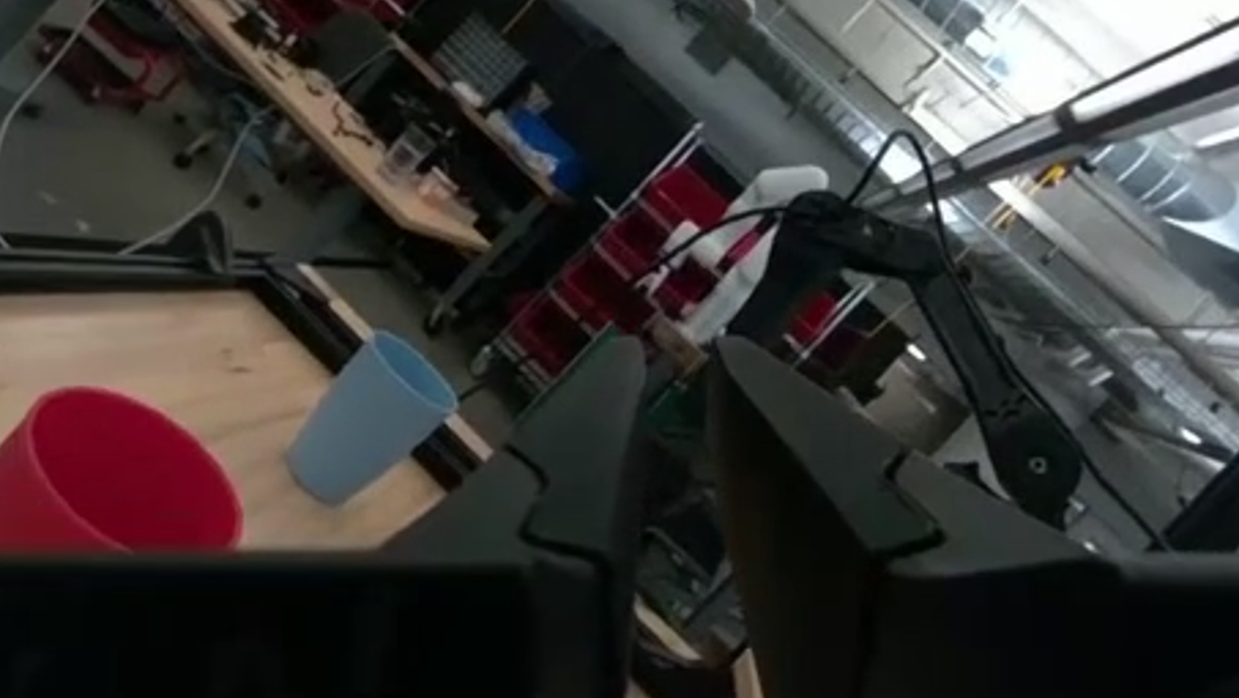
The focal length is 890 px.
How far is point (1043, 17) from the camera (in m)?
3.688
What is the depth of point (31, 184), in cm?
252.5
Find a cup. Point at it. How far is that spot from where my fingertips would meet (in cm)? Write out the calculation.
Where the fingertips would meet: pixel (682, 385), depth: about 11.0 cm
Cup: pixel (389, 401), depth: about 58.4 cm
Ahead = object depth - fingertip depth = 58.4 - 11.0 = 47.4 cm
Right of the fingertips: about -14.8 cm
Down from the fingertips: about 9.3 cm
Straight-line distance = sqrt(ahead^2 + right^2 + down^2) = sqrt(47.4^2 + (-14.8)^2 + 9.3^2) = 50.5 cm
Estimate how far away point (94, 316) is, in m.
0.566
